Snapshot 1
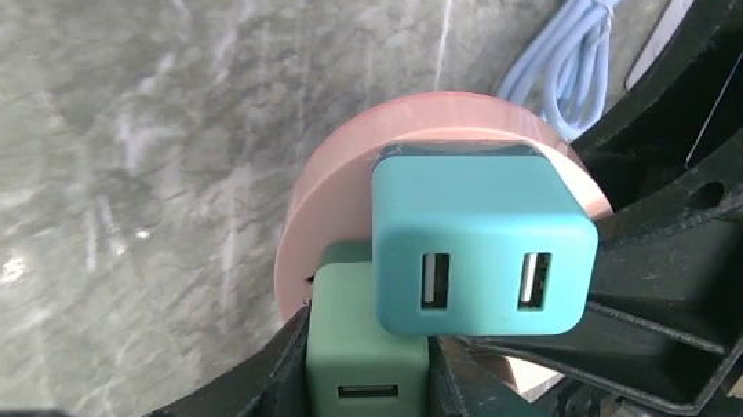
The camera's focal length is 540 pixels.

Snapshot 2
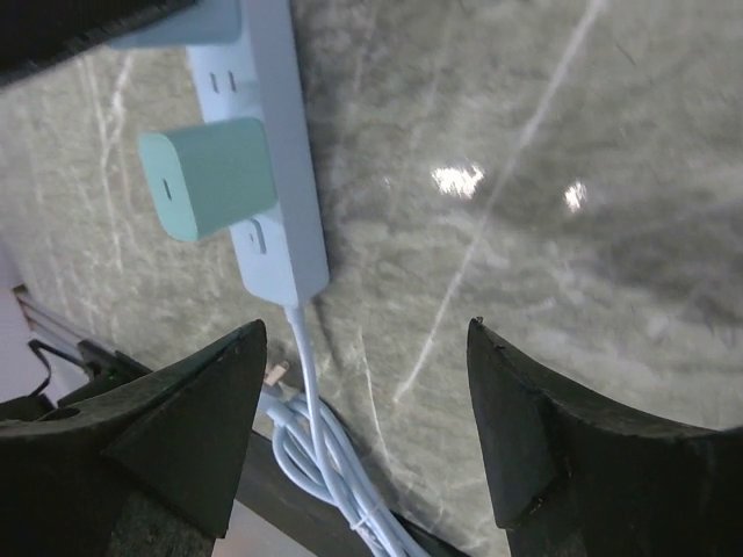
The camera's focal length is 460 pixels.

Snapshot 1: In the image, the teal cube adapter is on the right.
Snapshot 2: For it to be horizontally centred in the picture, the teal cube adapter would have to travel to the right.
